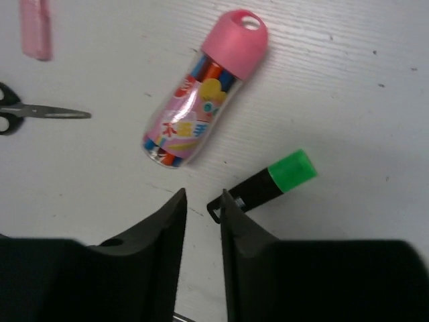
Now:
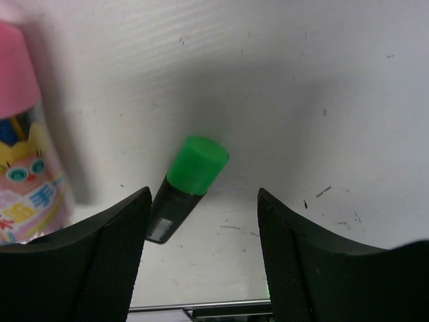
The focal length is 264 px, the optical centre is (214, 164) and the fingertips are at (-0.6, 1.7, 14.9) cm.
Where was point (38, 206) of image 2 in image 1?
[193, 133]
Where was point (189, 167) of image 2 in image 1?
[291, 164]
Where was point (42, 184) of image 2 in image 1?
[207, 123]
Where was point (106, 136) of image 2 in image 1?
[246, 124]
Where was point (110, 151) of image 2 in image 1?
[240, 134]
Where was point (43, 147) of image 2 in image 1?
[223, 104]
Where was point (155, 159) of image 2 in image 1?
[264, 153]
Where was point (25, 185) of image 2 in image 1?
[204, 116]
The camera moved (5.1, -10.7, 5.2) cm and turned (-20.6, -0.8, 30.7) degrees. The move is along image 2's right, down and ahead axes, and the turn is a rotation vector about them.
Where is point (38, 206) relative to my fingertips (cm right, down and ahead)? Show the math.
In image 1: (193, 133)
Lens distortion: small
Without the rotation = (193, 133) rotated by (20.6, 0.8, -30.7) degrees = (154, 50)
Parallax in y = 50 - 206 = -156 px
Pixels from centre = 50 - 164 = -114 px
Depth = (focal length * move down - pixels from centre * move ahead) / parallax = (264 * (-10.7) - (-114) * 5.2) / (-156) = (-2824.8 - (-592.8)) / (-156) = -2232 / (-156) = 14.3 cm
Right of the camera: about -9.7 cm
Down from the camera: about 2.3 cm
Offset = (right, down, depth) - fingertips = (-9.7, 2.3, 14.3) - (-0.6, 1.7, 14.9) = (-9.1, 0.6, -0.6) cm
Would closing now pinch that exact spot? no
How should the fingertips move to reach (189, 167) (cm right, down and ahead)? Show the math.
In image 1: (291, 164)
Lens distortion: small
Without the rotation = (291, 164) rotated by (20.6, 0.8, -30.7) degrees = (264, 23)
Parallax in y = 23 - 167 = -144 px
Pixels from centre = 23 - 164 = -141 px
Depth = (focal length * move down - pixels from centre * move ahead) / parallax = (264 * (-10.7) - (-141) * 5.2) / (-144) = (-2824.8 - (-733.2)) / (-144) = -2091.6 / (-144) = 14.5 cm
Right of the camera = (x - centre x) * depth / focal length = (189 - 214) * 14.5 / 264 = -1.4 cm
Down from the camera = (y - centre y) * depth / focal length = (167 - 164) * 14.5 / 264 = 0.2 cm
Offset = (right, down, depth) - fingertips = (-1.4, 0.2, 14.5) - (-0.6, 1.7, 14.9) = (-0.8, -1.5, -0.4) cm
Would closing now pinch that exact spot? maybe
